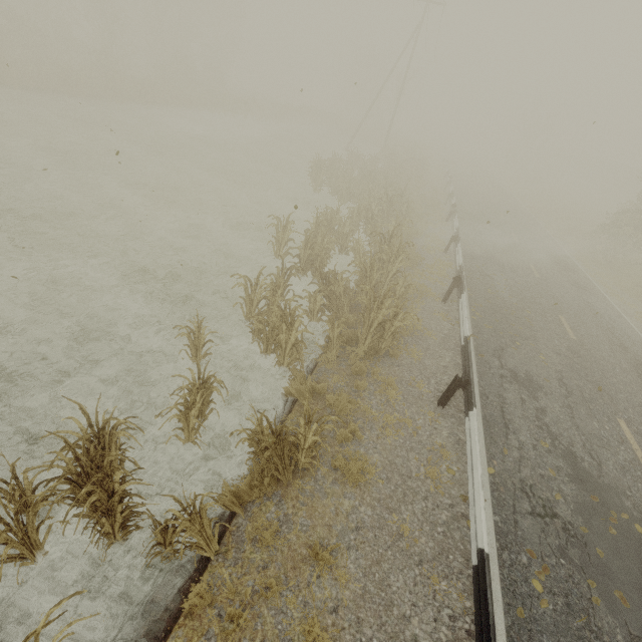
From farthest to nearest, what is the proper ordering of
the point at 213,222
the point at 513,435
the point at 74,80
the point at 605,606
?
the point at 74,80 → the point at 213,222 → the point at 513,435 → the point at 605,606

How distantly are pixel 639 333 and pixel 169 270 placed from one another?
17.7m

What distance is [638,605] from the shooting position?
15.2 feet

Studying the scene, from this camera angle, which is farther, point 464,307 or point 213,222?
point 213,222

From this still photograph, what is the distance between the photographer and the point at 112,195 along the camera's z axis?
42.7 ft

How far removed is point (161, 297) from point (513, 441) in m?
9.15

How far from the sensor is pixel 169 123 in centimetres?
2453

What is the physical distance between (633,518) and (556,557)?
7.06ft

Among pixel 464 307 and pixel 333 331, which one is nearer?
pixel 333 331

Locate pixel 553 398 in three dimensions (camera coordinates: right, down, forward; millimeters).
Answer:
(5773, 1933, 7980)

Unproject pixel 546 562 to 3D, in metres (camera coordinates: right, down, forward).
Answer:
(3.41, 3.66, 4.87)

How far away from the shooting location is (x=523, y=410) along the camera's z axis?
292 inches

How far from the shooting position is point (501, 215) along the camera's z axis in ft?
77.7

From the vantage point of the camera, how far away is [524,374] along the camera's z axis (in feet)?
28.0

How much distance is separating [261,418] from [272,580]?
75.8 inches

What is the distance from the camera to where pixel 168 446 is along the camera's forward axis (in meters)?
5.61

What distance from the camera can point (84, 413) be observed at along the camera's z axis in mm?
3930

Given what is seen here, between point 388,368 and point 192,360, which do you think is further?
point 388,368

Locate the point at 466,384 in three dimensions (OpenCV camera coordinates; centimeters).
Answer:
(303, 132, 666)

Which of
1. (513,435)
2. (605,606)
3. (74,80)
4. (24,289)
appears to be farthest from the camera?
(74,80)

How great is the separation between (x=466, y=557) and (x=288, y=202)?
16614 millimetres
